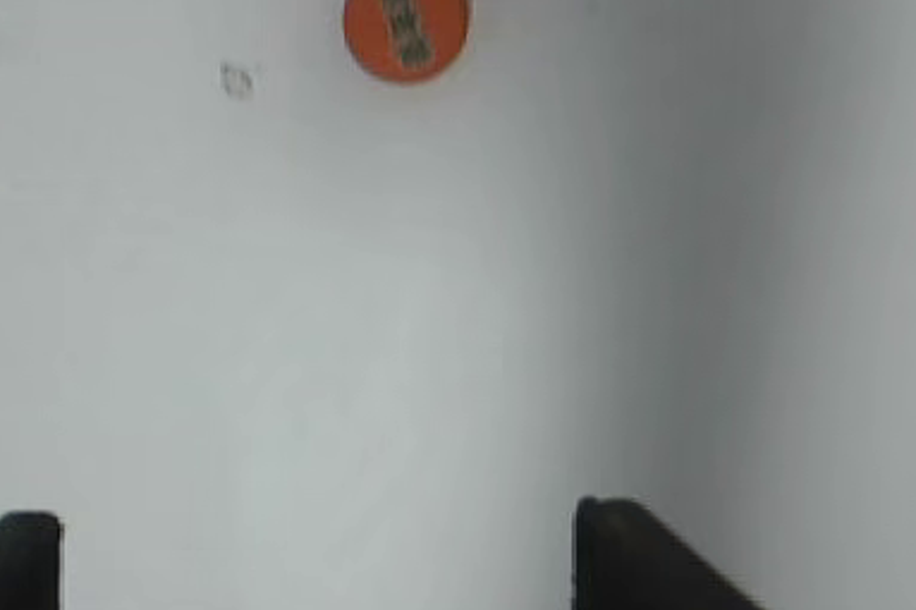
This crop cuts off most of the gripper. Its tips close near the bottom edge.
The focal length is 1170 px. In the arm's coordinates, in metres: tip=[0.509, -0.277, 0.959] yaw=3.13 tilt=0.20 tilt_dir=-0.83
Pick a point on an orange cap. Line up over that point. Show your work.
Orange cap: pixel (407, 3)
Where the gripper would land: (403, 260)
Error right in the picture: about 0.000 m
Error up in the picture: about 0.061 m
Picture right, in the arm's axes = (cos(yaw), sin(yaw)) = (cos(3.13), sin(3.13)) = (-1.000, 0.012)
Picture up, in the arm's axes = (-sin(yaw), cos(yaw)) = (-0.012, -1.000)
Move = error right * picture right + error up * picture up = 0.000 * (-1.000, 0.012) + 0.061 * (-0.012, -1.000) = (-0.001, -0.061) m
Target = tip + move = (0.509, -0.277) + (-0.001, -0.061) = (0.508, -0.338) m
Distance to move = sqrt((-0.001)^2 + (-0.061)^2) = 0.061 m
Lined up to begin with (within 0.02 m)? 0.061 >= 0.02, so no
